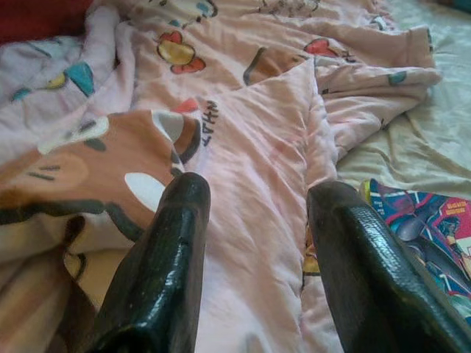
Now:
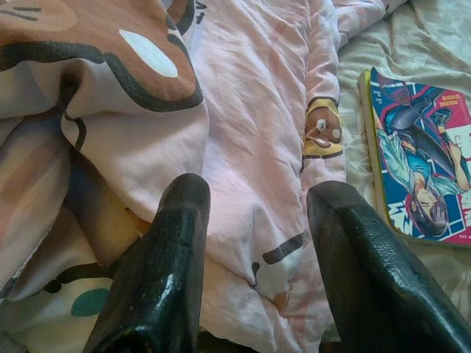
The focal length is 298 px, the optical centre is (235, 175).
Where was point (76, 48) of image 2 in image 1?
[80, 204]
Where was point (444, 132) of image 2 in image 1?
[455, 242]
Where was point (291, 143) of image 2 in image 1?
[289, 261]
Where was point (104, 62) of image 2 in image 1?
[104, 211]
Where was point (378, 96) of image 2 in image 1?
[380, 207]
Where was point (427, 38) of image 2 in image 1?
[425, 146]
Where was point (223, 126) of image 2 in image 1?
[222, 245]
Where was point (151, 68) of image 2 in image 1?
[148, 208]
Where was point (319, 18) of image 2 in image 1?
[315, 137]
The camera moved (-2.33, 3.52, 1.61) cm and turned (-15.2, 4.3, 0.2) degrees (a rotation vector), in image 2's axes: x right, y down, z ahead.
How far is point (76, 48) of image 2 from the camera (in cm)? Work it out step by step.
Match in image 1: (80, 204)
Lens distortion: small
Without the rotation = (80, 204) rotated by (15.2, -4.3, -0.2) degrees = (49, 124)
Shift in y = 124 - 48 = 76 px
Pixels from centre = 124 - 175 = -51 px
Depth = (focal length × move down - pixels from centre × move ahead) / shift = (298 × 3.52 - (-51) × 1.61) / 76 = (1048.96 - (-82.11)) / 76 = 1131.07 / 76 = 14.9 cm
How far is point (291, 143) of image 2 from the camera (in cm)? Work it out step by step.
Match in image 1: (289, 261)
Lens distortion: small
Without the rotation = (289, 261) rotated by (15.2, -4.3, -0.2) degrees = (265, 179)
Shift in y = 179 - 143 = 36 px
Pixels from centre = 179 - 175 = 4 px
Depth = (focal length × move down - pixels from centre × move ahead) / shift = (298 × 3.52 - 4 × 1.61) / 36 = (1048.96 - 6.44) / 36 = 1042.52 / 36 = 29.0 cm
